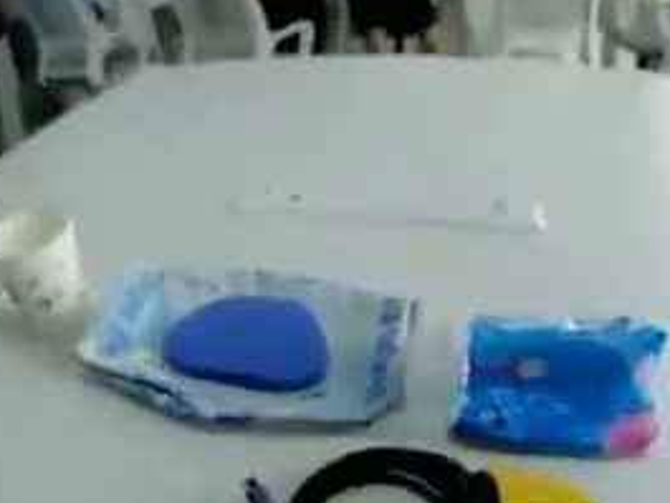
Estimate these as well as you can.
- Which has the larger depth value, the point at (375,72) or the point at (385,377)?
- The point at (375,72), it's more distant.
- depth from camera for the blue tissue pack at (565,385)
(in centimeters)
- Somewhere near 28.6 cm.
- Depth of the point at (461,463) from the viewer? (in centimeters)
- I'd say 26.0 cm.
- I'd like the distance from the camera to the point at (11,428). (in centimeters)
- Its depth is about 27.9 cm.
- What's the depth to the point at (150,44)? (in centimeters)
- The depth is 292.4 cm.
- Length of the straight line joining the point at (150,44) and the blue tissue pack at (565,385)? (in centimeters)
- approx 319.0 cm
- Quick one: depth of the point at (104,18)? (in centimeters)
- About 257.4 cm from the camera.
